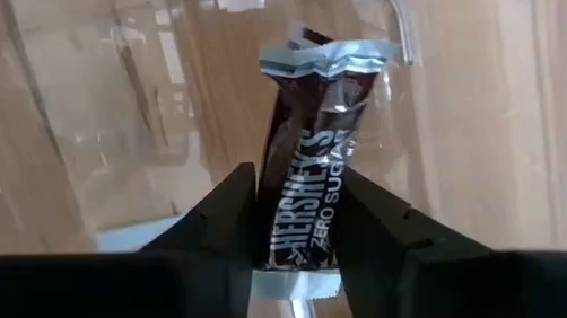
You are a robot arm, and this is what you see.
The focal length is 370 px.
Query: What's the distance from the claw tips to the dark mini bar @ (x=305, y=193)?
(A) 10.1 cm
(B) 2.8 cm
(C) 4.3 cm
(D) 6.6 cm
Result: (B)
